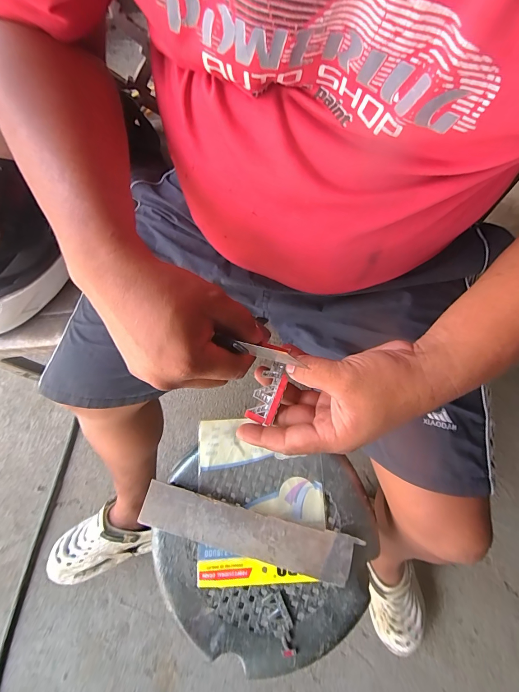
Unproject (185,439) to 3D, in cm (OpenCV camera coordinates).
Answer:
(-20.2, 25.3, 92.6)

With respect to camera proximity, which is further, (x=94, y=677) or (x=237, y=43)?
(x=94, y=677)

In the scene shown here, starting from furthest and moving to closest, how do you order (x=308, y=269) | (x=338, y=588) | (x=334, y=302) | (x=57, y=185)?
(x=338, y=588)
(x=334, y=302)
(x=308, y=269)
(x=57, y=185)

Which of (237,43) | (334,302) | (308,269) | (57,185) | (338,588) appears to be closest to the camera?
(237,43)

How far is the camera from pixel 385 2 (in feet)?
0.48

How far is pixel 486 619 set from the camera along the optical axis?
81.4cm

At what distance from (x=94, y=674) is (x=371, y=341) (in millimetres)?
1020

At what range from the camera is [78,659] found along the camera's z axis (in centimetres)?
83.5

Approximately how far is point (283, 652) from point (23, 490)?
2.613 ft

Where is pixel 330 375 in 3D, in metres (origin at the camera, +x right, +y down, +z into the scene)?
(0.056, 0.022, 0.253)

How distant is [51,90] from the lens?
24.7 centimetres

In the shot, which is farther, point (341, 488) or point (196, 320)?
point (341, 488)

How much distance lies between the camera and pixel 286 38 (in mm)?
175

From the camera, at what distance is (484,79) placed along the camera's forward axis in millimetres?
156

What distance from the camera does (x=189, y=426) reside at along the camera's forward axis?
0.93 meters

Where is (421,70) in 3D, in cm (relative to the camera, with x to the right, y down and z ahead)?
(9.0, -15.4, 16.7)

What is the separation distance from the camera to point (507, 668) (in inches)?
31.22

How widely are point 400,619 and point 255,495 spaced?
564mm

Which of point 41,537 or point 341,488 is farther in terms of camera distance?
point 41,537

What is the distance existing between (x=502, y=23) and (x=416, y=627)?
1.02 metres

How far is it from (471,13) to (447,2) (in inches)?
0.48

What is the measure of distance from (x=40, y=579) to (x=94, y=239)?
993mm

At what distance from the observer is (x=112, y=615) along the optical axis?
849 millimetres
